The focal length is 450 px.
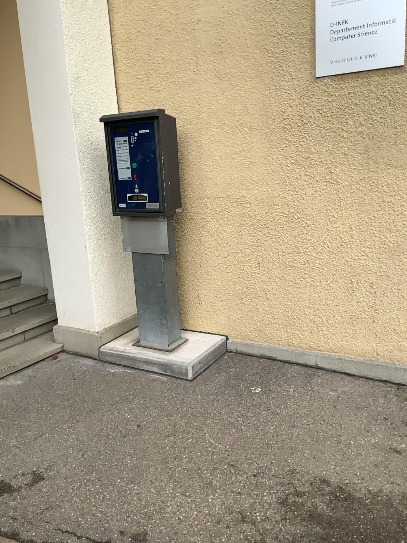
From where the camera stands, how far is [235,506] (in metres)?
1.96

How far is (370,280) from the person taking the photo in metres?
2.87

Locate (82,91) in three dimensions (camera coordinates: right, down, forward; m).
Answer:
(-0.84, -1.22, 3.15)

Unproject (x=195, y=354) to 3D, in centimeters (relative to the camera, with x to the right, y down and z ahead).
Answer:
(-5, 63, 321)

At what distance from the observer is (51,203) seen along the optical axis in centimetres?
340

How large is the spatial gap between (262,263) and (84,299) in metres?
1.35

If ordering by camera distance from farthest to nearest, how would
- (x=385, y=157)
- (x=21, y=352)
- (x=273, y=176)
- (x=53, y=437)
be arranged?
(x=21, y=352)
(x=273, y=176)
(x=385, y=157)
(x=53, y=437)

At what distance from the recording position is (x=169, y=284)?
349 cm

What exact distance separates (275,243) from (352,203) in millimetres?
579

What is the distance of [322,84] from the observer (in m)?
2.76

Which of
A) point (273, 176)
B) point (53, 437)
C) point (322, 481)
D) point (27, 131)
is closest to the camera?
point (322, 481)

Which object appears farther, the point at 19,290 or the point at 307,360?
the point at 19,290

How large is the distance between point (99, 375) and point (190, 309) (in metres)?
0.87

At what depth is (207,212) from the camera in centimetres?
334

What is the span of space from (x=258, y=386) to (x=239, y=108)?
1865 mm

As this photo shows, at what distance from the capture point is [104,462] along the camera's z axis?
228 centimetres

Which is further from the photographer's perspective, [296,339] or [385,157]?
[296,339]

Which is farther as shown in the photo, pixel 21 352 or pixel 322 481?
pixel 21 352

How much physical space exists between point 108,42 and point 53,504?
3.03 meters

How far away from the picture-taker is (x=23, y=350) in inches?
139

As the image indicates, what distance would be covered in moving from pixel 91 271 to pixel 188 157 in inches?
43.9

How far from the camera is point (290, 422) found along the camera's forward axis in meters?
2.56

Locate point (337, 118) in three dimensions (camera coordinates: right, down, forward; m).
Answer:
(0.83, -0.90, 2.77)
